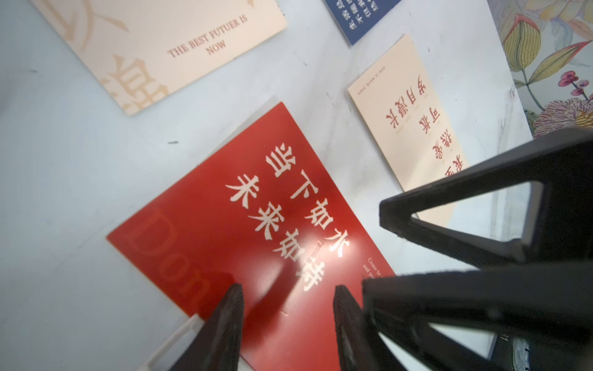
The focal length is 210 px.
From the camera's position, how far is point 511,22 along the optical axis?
304 mm

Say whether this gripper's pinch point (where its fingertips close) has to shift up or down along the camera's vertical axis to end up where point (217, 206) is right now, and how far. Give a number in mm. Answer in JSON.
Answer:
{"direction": "up", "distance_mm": 39}

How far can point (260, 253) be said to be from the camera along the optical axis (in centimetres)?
10.6

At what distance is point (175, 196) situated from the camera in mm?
90

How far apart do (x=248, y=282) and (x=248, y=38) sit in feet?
0.38

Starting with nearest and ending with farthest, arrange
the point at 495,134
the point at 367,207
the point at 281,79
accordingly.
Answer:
the point at 281,79
the point at 367,207
the point at 495,134

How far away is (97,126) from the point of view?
3.12 inches

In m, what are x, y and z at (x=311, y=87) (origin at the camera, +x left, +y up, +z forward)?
(-0.011, 0.053, 0.127)

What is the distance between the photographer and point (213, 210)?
96 millimetres

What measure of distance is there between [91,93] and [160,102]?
22 mm

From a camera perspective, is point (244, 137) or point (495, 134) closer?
point (244, 137)

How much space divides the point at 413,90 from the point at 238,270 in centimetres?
18.5

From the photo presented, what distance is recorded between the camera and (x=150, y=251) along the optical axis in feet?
0.28

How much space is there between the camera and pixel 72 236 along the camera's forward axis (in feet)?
0.24

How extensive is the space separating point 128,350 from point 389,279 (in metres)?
0.10

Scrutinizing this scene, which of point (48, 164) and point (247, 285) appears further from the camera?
point (247, 285)

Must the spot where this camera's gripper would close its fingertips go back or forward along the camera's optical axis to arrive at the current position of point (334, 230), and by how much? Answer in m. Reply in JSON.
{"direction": "forward", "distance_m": 0.033}

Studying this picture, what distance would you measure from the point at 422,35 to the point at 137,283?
26.1 cm

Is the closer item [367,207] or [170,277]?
[170,277]

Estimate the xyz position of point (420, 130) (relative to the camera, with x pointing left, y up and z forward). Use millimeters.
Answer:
(-108, 40, 177)

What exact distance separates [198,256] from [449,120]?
23.6cm

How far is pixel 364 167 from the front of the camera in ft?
0.47

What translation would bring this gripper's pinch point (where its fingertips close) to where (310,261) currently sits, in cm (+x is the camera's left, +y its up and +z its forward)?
(-0.9, 0.7, 2.4)

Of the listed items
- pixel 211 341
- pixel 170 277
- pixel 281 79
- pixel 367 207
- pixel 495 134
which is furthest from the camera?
pixel 495 134

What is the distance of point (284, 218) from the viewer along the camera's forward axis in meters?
0.11

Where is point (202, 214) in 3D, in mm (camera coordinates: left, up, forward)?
(41, -14, 94)

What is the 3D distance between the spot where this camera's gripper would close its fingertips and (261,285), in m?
0.02
